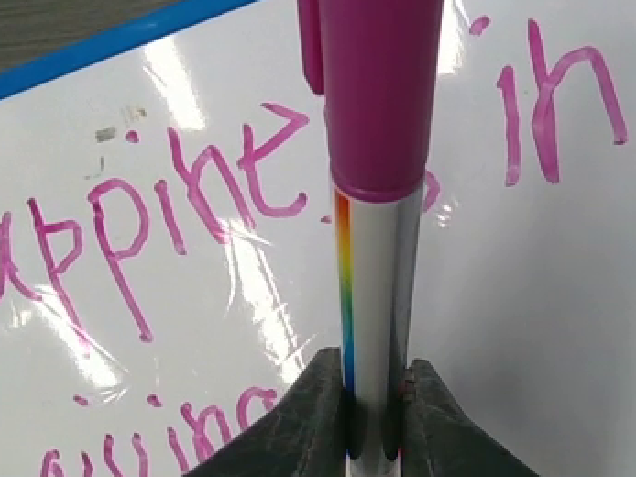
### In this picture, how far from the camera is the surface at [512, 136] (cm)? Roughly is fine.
Roughly 15 cm.

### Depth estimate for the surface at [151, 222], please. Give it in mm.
The camera is 182 mm from the surface at [151, 222].

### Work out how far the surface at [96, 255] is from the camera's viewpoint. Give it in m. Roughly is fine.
0.19 m or so.

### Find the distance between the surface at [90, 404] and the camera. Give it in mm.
I'd say 203 mm.

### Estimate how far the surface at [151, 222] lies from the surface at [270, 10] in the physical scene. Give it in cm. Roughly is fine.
About 6 cm, straight-line.

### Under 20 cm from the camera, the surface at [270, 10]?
yes

